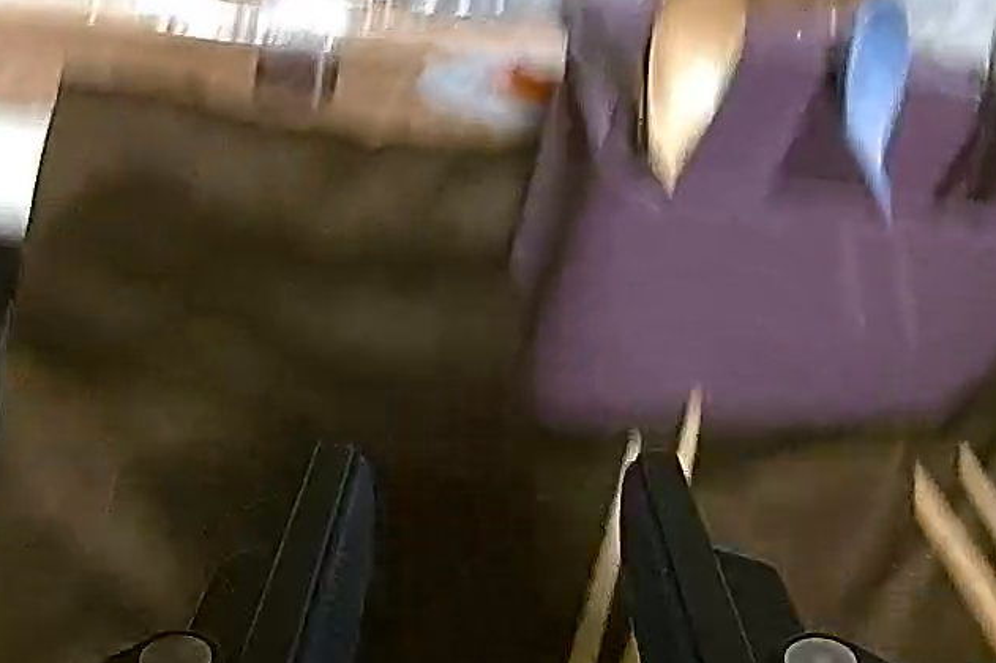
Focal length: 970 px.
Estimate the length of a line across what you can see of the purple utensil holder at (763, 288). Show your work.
True span: about 14.3 cm
Edge pixels: (806, 426), (813, 17)
Span in the image = sqrt((813 - 806)^2 + (426 - 17)^2) = 409 px
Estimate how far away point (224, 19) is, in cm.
37.3
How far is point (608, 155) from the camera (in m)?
0.255
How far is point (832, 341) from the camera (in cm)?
30.0
